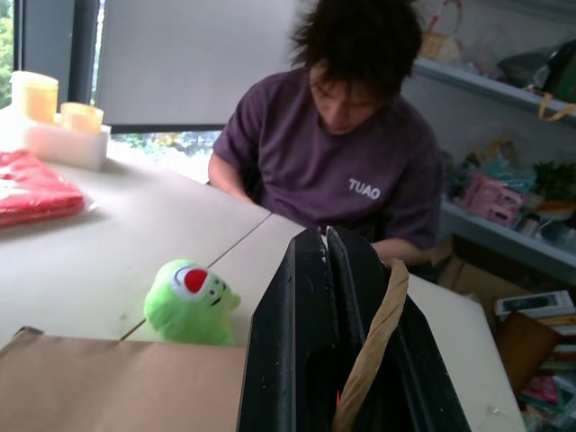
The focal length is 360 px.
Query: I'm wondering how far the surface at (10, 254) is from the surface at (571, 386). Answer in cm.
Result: Around 160.0 centimetres.
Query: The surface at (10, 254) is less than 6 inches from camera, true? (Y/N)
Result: N.
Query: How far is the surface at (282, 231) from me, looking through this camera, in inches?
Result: Around 24.0 inches.
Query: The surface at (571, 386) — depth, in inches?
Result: Around 46.8 inches.
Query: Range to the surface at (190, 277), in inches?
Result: Around 12.9 inches.
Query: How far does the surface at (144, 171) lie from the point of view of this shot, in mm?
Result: Around 648 millimetres.
